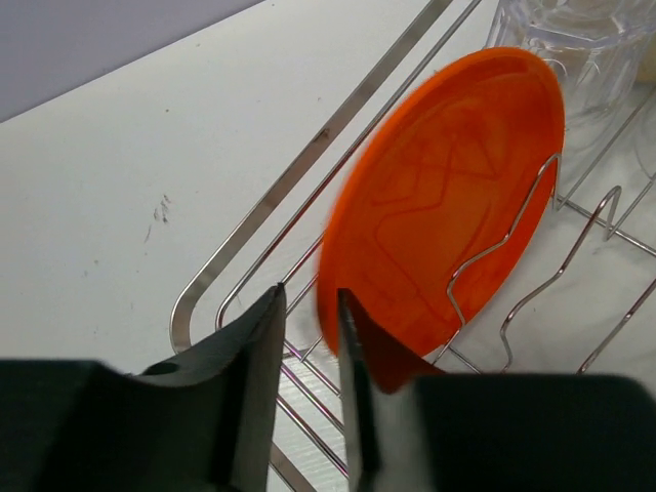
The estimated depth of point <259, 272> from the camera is 0.295m.
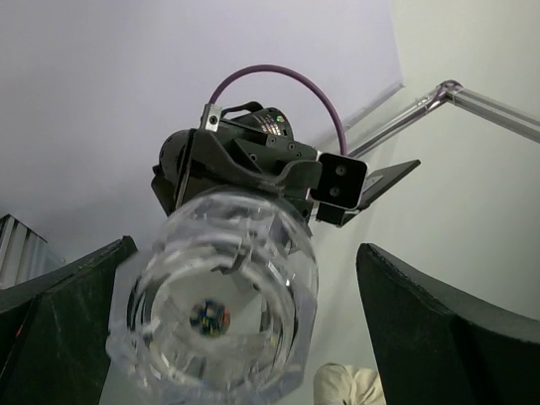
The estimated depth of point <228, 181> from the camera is 0.207m.
